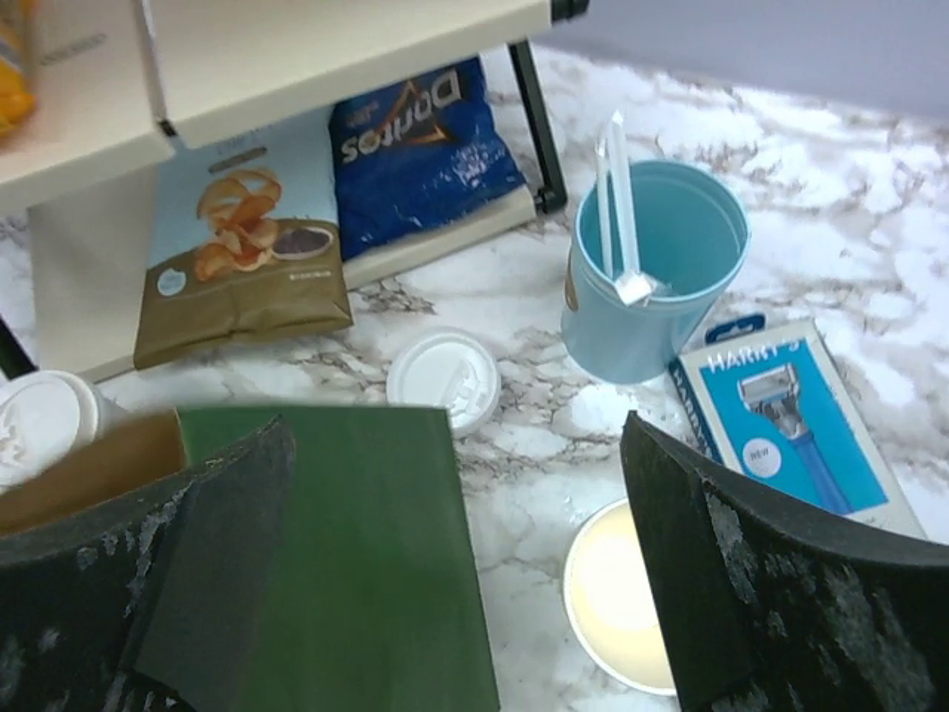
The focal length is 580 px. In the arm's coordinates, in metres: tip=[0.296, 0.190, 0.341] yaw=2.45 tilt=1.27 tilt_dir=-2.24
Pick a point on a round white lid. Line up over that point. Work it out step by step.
Round white lid: pixel (40, 408)
Where the gripper would land: (508, 546)
Offset right in the image ≈ -0.312 m
Offset up in the image ≈ 0.083 m
Image right, in the arm's axes = (cos(yaw), sin(yaw)) = (cos(2.45), sin(2.45)) = (-0.770, 0.638)
Image up, in the arm's axes = (-sin(yaw), cos(yaw)) = (-0.638, -0.770)
Move = offset right · image right + offset up · image up = -0.312 · (-0.770, 0.638) + 0.083 · (-0.638, -0.770) = (0.187, -0.263) m
Target = tip + move = (0.296, 0.190) + (0.187, -0.263) = (0.483, -0.073) m
Length of the move = √(0.187² + (-0.263)²) = 0.323 m
Lined up before the move (within 0.02 m)? 0.323 ≥ 0.02, so no
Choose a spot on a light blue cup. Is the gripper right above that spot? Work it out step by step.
Light blue cup: pixel (690, 218)
Where the gripper would land: (508, 546)
Offset right in the image ≈ 0.140 m
Offset up in the image ≈ 0.208 m
Image right, in the arm's axes = (cos(yaw), sin(yaw)) = (cos(2.45), sin(2.45)) = (-0.770, 0.638)
Image up, in the arm's axes = (-sin(yaw), cos(yaw)) = (-0.638, -0.770)
Move = offset right · image right + offset up · image up = 0.140 · (-0.770, 0.638) + 0.208 · (-0.638, -0.770) = (-0.241, -0.071) m
Target = tip + move = (0.296, 0.190) + (-0.241, -0.071) = (0.055, 0.119) m
Length of the move = √((-0.241)² + (-0.071)²) = 0.251 m
Lined up (within 0.02 m)? 0.251 ≥ 0.02, so no
